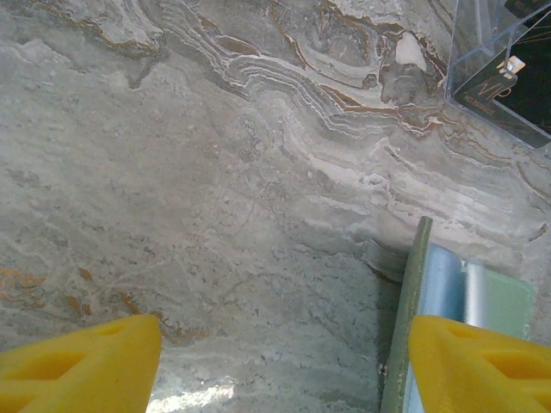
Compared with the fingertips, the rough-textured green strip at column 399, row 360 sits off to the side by 0.051 meters to the right.
